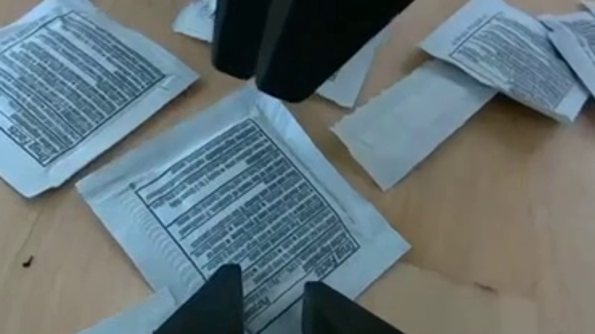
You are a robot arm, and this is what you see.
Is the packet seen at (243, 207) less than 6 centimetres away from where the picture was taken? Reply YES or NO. NO
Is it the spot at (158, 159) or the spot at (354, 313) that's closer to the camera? The spot at (354, 313)
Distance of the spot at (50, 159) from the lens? 11.2 centimetres
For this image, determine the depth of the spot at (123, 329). 9.6 centimetres
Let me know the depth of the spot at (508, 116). 16.7 centimetres
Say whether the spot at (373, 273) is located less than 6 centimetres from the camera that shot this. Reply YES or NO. NO
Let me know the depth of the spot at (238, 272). 10.7 centimetres
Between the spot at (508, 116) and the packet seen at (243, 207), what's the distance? 9.2 centimetres
